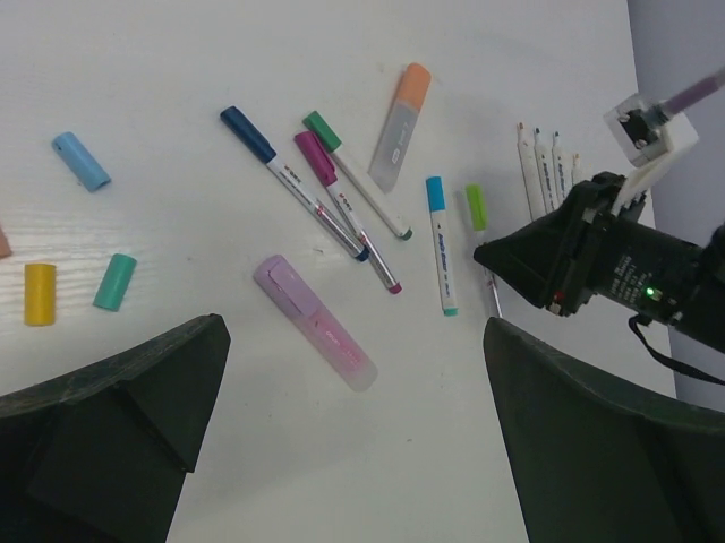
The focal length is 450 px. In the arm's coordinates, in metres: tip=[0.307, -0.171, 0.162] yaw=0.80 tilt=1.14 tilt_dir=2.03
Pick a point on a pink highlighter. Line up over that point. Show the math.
Pink highlighter: at (275, 276)
Going straight down, the gripper lands at: (215, 329)
Error right in the picture ≈ 0.032 m
Error up in the picture ≈ 0.033 m
Picture right, in the arm's axes = (cos(yaw), sin(yaw)) = (cos(0.80), sin(0.80)) = (0.697, 0.717)
Picture up, in the arm's axes = (-sin(yaw), cos(yaw)) = (-0.717, 0.697)
Move = error right * picture right + error up * picture up = 0.032 * (0.697, 0.717) + 0.033 * (-0.717, 0.697) = (-0.001, 0.046) m
Goal = tip + move = (0.307, -0.171) + (-0.001, 0.046) = (0.306, -0.125) m
Distance to move = sqrt((-0.001)^2 + 0.046^2) = 0.046 m
Lined up before the move (within 0.02 m)? 0.046 >= 0.02, so no
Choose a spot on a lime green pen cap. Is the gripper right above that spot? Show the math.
Lime green pen cap: at (474, 192)
Going straight down, the gripper lands at: (215, 329)
Error right in the picture ≈ 0.227 m
Error up in the picture ≈ 0.130 m
Picture right, in the arm's axes = (cos(yaw), sin(yaw)) = (cos(0.80), sin(0.80)) = (0.697, 0.717)
Picture up, in the arm's axes = (-sin(yaw), cos(yaw)) = (-0.717, 0.697)
Move = error right * picture right + error up * picture up = 0.227 * (0.697, 0.717) + 0.130 * (-0.717, 0.697) = (0.065, 0.253) m
Goal = tip + move = (0.307, -0.171) + (0.065, 0.253) = (0.372, 0.082) m
Distance to move = sqrt(0.065^2 + 0.253^2) = 0.261 m
Lined up (within 0.02 m)? 0.261 >= 0.02, so no
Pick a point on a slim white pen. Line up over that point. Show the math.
Slim white pen: at (434, 183)
Going straight down, the gripper lands at: (215, 329)
Error right in the picture ≈ 0.179 m
Error up in the picture ≈ 0.129 m
Picture right, in the arm's axes = (cos(yaw), sin(yaw)) = (cos(0.80), sin(0.80)) = (0.697, 0.717)
Picture up, in the arm's axes = (-sin(yaw), cos(yaw)) = (-0.717, 0.697)
Move = error right * picture right + error up * picture up = 0.179 * (0.697, 0.717) + 0.129 * (-0.717, 0.697) = (0.032, 0.218) m
Goal = tip + move = (0.307, -0.171) + (0.032, 0.218) = (0.339, 0.047) m
Distance to move = sqrt(0.032^2 + 0.218^2) = 0.220 m
Lined up before the move (within 0.02 m)? 0.220 >= 0.02, so no
